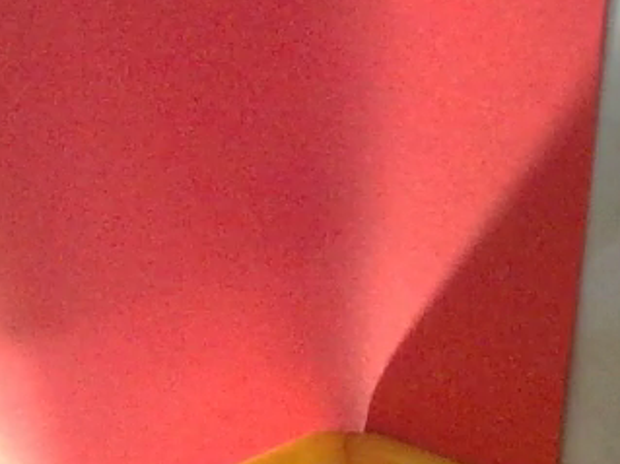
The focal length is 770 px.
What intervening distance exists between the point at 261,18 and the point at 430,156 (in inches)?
0.99

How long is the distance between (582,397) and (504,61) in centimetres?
3.0

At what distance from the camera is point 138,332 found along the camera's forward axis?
123 mm

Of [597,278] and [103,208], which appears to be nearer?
[597,278]

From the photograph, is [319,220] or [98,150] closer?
[319,220]

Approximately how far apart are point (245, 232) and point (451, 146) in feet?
0.115

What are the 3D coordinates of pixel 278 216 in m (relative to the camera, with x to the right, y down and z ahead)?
(-0.004, -0.002, 0.090)

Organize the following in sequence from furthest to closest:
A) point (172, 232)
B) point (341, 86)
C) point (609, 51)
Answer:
1. point (172, 232)
2. point (341, 86)
3. point (609, 51)

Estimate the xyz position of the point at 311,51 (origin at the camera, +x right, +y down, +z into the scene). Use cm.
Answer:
(0.0, -1.8, 7.7)

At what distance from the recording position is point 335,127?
7.9cm

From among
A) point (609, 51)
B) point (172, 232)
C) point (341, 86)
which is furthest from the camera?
point (172, 232)

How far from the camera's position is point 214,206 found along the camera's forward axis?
0.323 ft

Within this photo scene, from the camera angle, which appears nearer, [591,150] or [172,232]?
[591,150]

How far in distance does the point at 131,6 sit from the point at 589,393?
0.234 feet

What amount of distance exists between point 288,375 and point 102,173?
43 mm

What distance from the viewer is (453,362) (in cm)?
7.7

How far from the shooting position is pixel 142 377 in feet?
0.414

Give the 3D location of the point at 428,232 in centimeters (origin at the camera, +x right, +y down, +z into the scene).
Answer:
(1.1, 0.0, 7.3)

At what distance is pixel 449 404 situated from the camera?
3.11 inches

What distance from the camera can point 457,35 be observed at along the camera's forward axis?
0.064 m

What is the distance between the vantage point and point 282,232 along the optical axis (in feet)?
0.296

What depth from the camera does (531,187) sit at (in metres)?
0.063
